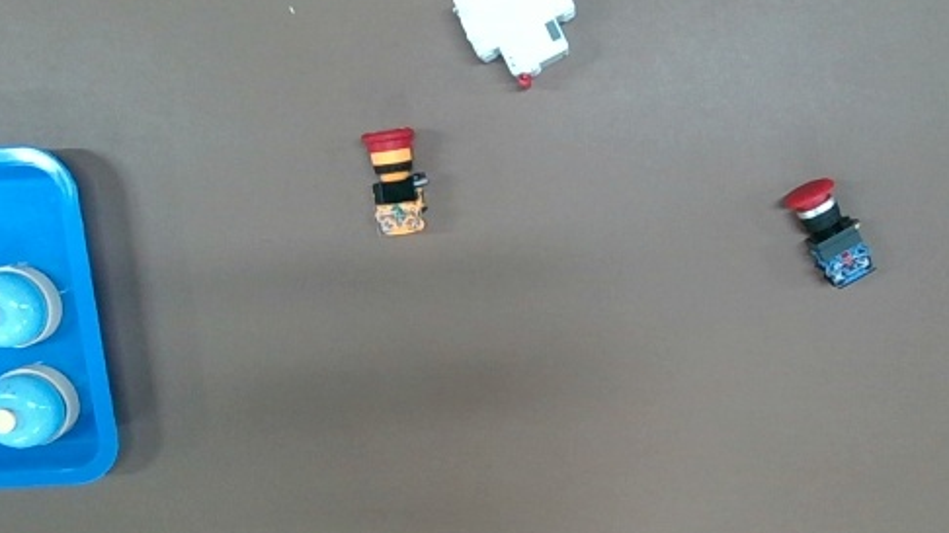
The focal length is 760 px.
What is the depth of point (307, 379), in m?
0.606
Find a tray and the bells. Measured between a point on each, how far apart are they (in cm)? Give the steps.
Tray: pixel (92, 321), depth ≈ 56.7 cm
Bells: pixel (6, 309), depth ≈ 55.6 cm
Difference across the image ≈ 5.8 cm
Depth difference = 56.7 - 55.6 = 1.1 cm
Straight-line distance = √(difference across the image² + depth difference²) = √(5.8² + 1.1²) = 5.9 cm
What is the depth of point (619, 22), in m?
0.557
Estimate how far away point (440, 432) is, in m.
0.614
